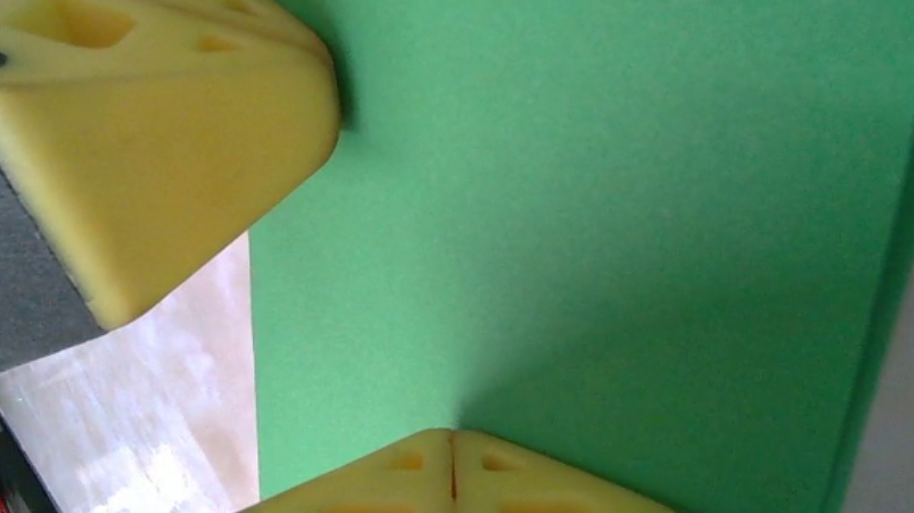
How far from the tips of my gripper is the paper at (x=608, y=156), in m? My estimate: 0.054 metres.
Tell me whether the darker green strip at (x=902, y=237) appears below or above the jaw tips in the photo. The darker green strip at (x=902, y=237) appears above the jaw tips in the photo.
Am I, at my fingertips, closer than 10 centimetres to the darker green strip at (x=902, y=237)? Yep
